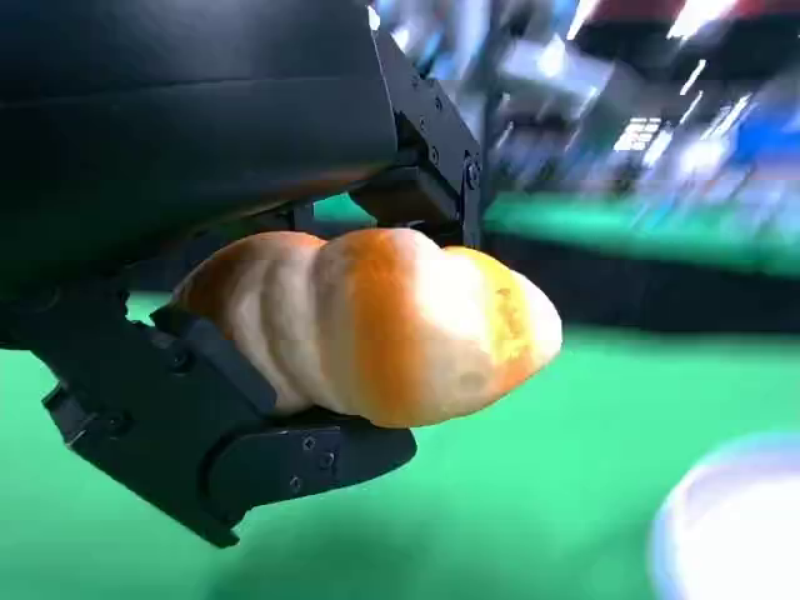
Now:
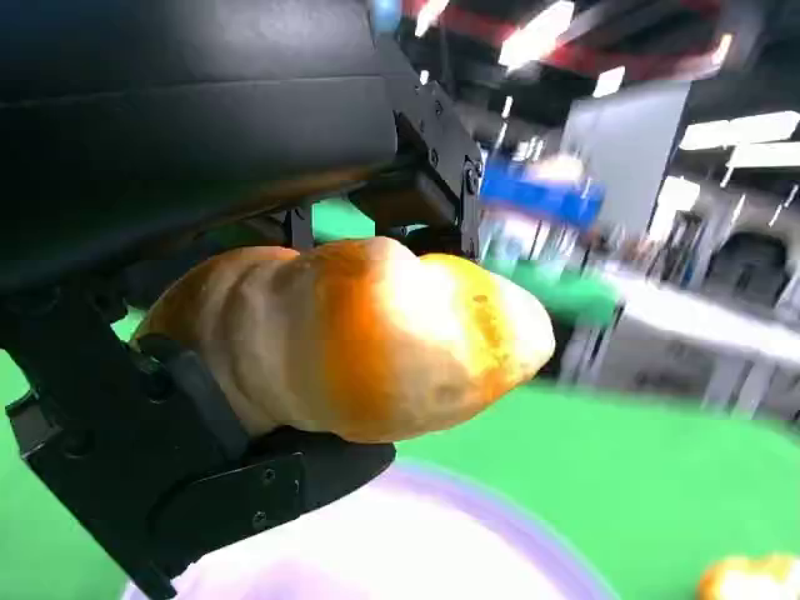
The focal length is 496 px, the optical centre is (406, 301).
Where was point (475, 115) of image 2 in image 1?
[659, 93]
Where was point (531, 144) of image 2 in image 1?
[738, 106]
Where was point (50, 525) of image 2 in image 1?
[498, 526]
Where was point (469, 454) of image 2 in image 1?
out of view
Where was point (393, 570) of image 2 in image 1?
out of view
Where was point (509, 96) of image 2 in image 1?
[702, 61]
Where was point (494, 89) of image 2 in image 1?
[676, 59]
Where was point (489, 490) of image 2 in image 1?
out of view
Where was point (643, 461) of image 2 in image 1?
out of view
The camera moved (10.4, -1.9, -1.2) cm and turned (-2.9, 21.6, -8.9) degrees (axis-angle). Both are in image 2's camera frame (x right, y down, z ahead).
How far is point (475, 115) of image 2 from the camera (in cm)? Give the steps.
Match in image 1: (659, 93)
Lens distortion: small
Without the rotation = (659, 93) rotated by (2.9, -21.6, 8.9) degrees = (483, 113)
Disparity in x = 483 - 475 = 8 px, too small to triangulate
Depth by eye ≈ 453.1 cm
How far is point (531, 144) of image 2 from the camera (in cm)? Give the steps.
Match in image 1: (738, 106)
Lens distortion: small
Without the rotation = (738, 106) rotated by (2.9, -21.6, 8.9) degrees = (540, 143)
Disparity in x = 540 - 531 = 9 px, too small to triangulate
Depth by eye ≈ 453.7 cm
